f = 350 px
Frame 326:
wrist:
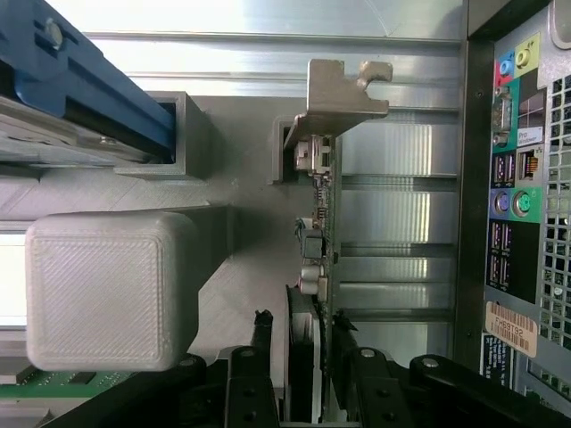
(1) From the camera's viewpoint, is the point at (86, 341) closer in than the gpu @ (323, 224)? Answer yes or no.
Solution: Yes
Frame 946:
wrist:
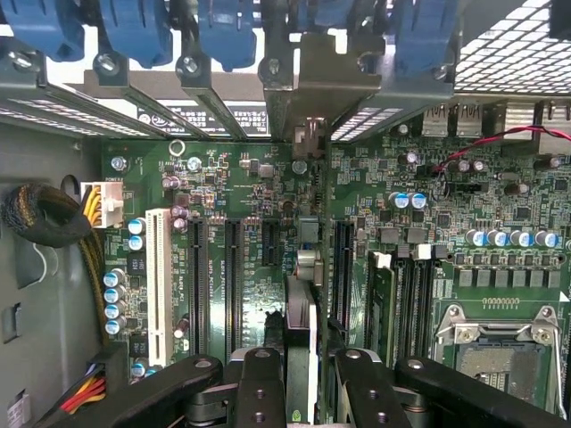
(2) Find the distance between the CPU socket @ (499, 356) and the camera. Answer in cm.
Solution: 20.6 centimeters
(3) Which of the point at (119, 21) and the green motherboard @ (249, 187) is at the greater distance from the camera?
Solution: The green motherboard @ (249, 187)
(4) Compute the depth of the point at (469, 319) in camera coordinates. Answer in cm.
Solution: 20.6 centimeters
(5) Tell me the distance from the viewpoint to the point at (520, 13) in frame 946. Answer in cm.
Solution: 8.5 centimeters
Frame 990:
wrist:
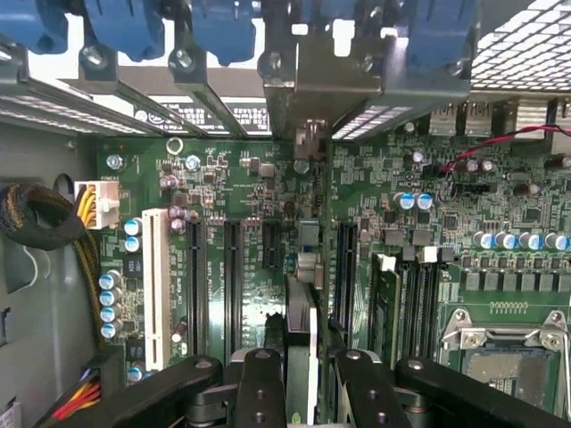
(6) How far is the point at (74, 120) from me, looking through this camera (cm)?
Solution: 13.0 centimeters
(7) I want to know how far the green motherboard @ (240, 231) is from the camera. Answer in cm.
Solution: 19.2 centimeters
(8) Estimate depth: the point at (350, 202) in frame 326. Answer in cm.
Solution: 20.8 centimeters
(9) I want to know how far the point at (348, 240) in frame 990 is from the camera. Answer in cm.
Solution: 19.0 centimeters
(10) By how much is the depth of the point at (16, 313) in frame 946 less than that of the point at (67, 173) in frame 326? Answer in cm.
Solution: 5.3 centimeters
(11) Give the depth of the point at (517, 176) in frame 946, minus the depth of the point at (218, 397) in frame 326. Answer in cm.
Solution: 10.3 centimeters
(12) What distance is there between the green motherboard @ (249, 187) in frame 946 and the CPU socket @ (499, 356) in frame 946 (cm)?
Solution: 17.8 centimeters
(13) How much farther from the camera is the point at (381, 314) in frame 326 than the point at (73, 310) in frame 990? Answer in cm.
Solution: 3.2 centimeters
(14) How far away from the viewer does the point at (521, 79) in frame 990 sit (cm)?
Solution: 13.6 centimeters
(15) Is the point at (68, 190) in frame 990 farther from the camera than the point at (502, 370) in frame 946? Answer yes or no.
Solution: No
